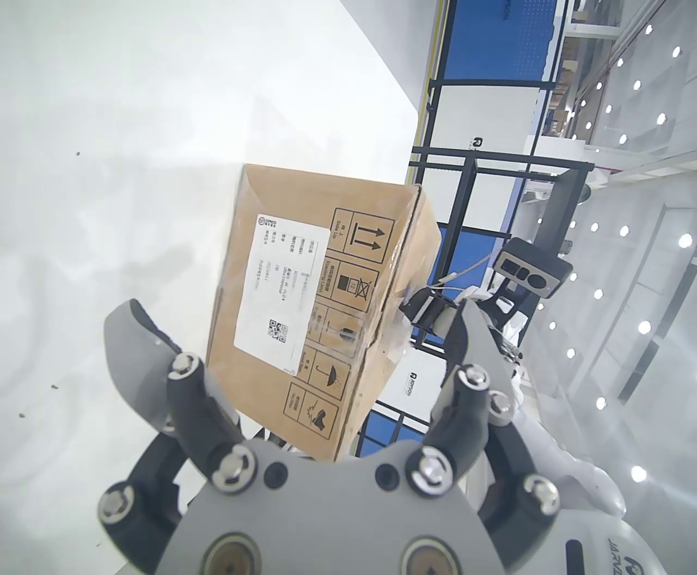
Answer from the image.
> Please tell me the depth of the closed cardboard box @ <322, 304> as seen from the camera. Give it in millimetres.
Roughly 207 millimetres.
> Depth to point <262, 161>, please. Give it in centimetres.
Roughly 25.2 centimetres.
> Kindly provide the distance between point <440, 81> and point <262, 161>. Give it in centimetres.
Roughly 313.9 centimetres.
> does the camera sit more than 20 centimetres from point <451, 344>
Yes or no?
No.
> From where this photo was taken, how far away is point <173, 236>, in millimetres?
Roughly 194 millimetres.
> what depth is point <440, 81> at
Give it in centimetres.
Roughly 245.1 centimetres.
